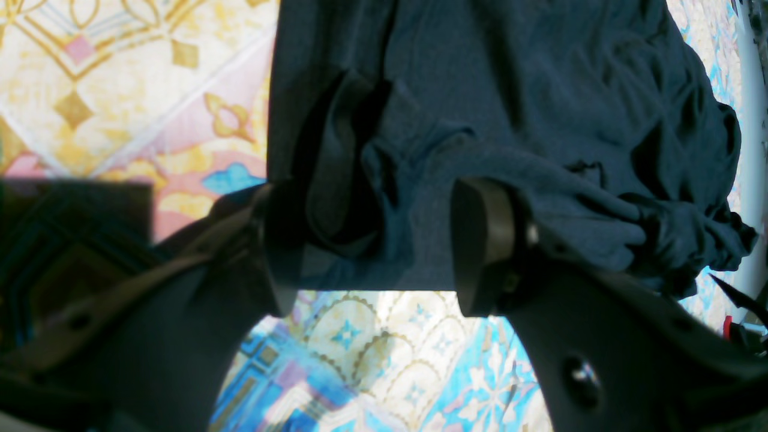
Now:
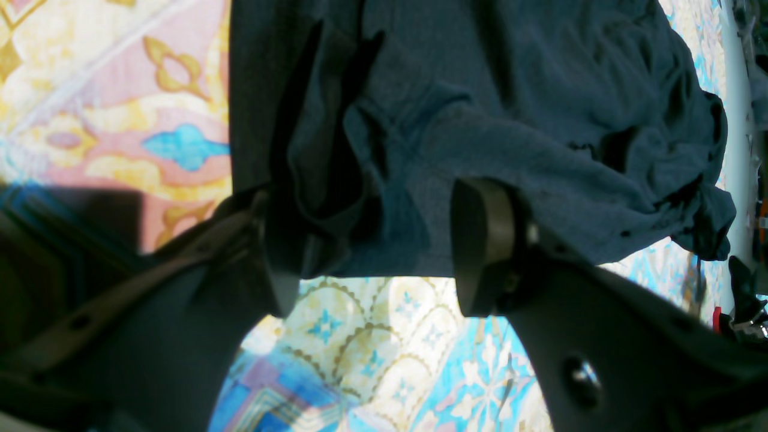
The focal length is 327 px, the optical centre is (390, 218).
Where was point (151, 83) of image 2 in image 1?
[209, 131]
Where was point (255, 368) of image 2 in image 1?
[287, 370]
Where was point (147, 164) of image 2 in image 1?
[205, 199]
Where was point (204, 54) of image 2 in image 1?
[250, 103]
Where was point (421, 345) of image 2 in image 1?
[431, 352]
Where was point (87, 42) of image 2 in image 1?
[160, 100]
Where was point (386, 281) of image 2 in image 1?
[401, 294]
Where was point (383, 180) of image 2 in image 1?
[400, 207]
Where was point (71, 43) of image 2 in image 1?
[147, 102]
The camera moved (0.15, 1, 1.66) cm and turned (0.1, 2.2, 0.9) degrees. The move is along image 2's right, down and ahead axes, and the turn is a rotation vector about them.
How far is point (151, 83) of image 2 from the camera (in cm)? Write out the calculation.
Match in image 1: (209, 131)
Lens distortion: small
Without the rotation = (209, 131) rotated by (-0.1, -2.2, -0.9) degrees = (191, 133)
Shift in y = 133 − 83 = 50 px
Pixels from centre = 133 − 218 = -85 px
Depth = (focal length × move down − pixels from centre × move ahead) ÷ shift = (327 × 1 − (-85) × 1.66) ÷ 50 = (327 − (-141.1)) ÷ 50 = 468.1 ÷ 50 = 9.4 cm
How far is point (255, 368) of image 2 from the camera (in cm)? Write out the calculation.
Match in image 1: (287, 370)
Lens distortion: small
Without the rotation = (287, 370) rotated by (-0.1, -2.2, -0.9) degrees = (275, 374)
Shift in x = 275 − 255 = 20 px
Pixels from centre = 275 − 390 = -115 px
Depth = (focal length × move right − pixels from centre × move ahead) ÷ shift = (327 × 0.15 − (-115) × 1.66) ÷ 20 = (49.05 − (-190.9)) ÷ 20 = 239.95 ÷ 20 = 12.0 cm
